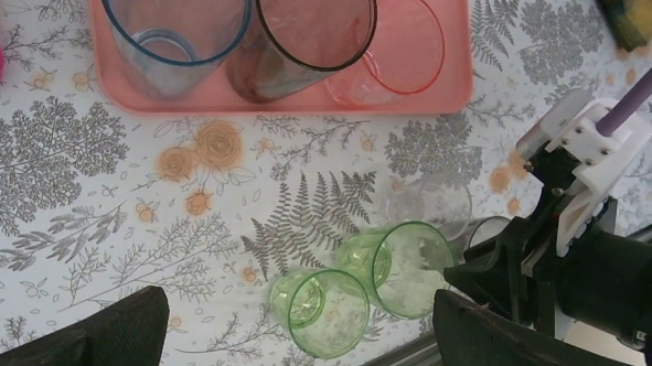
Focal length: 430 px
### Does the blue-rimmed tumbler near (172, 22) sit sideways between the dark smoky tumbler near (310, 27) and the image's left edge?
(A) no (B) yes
(B) yes

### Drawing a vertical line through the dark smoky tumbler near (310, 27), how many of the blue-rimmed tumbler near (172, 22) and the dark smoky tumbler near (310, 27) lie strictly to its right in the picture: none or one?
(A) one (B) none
(B) none

